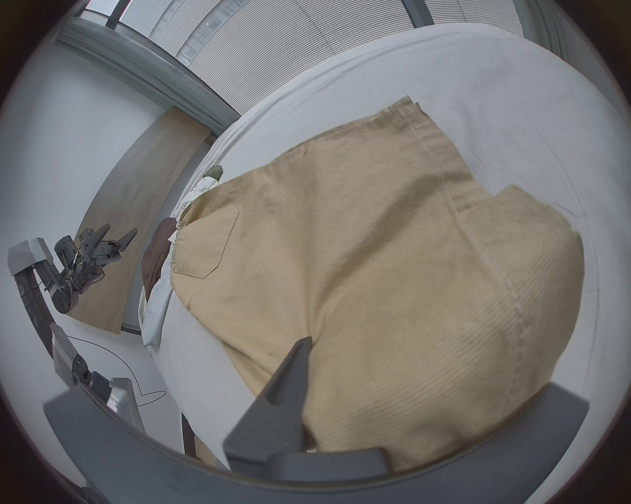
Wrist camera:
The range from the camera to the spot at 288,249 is eighteen centimetres.
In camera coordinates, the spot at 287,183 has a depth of twenty-two centimetres.
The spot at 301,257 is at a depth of sixteen centimetres.
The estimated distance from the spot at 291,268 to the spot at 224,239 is fifteen centimetres.
